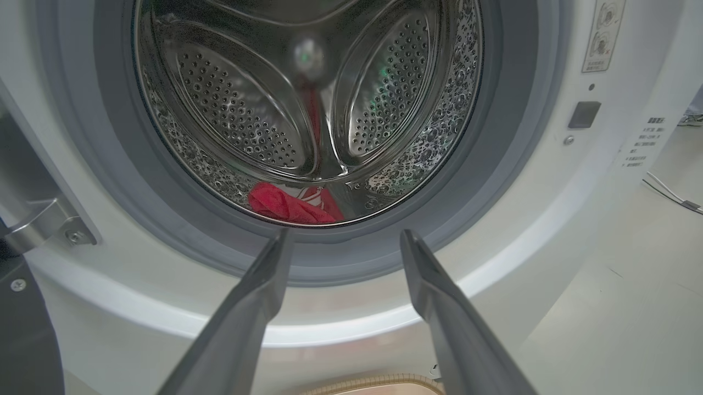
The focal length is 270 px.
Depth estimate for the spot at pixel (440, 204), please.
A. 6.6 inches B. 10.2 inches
B.
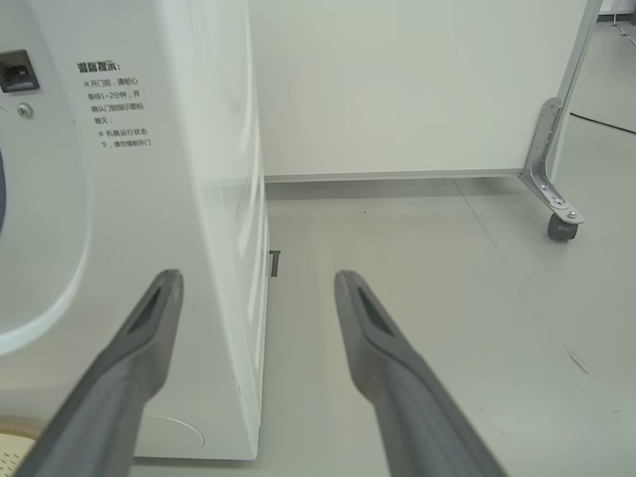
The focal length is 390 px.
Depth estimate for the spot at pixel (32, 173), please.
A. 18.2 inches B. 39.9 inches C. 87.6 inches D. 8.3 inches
D.
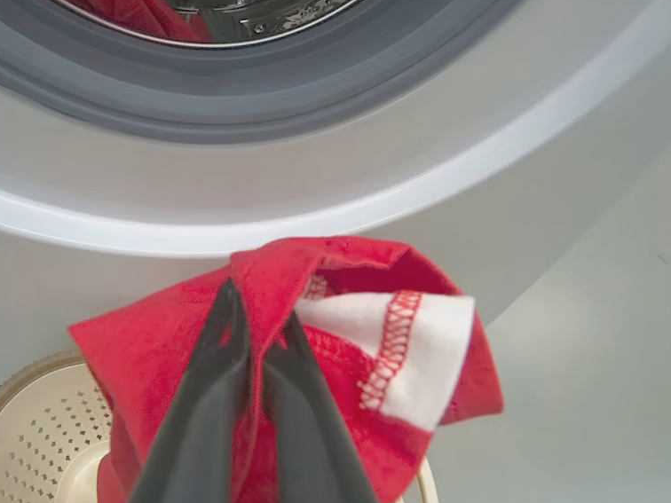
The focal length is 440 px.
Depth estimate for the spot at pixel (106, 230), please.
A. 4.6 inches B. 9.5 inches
B.
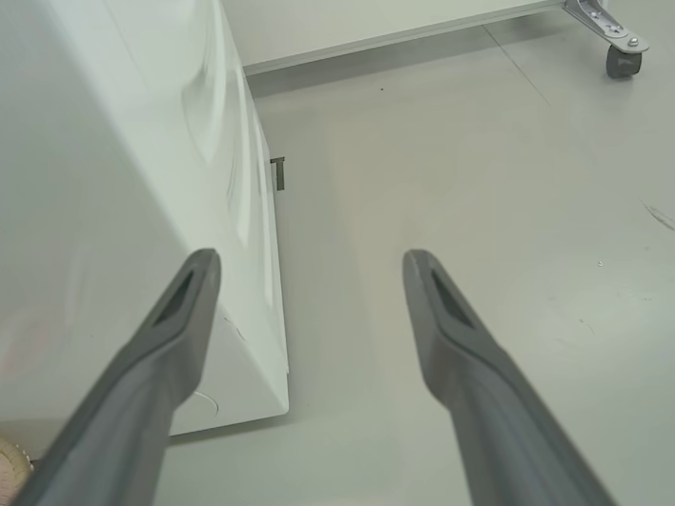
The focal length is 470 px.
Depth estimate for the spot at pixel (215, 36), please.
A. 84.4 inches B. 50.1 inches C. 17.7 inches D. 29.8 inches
C.
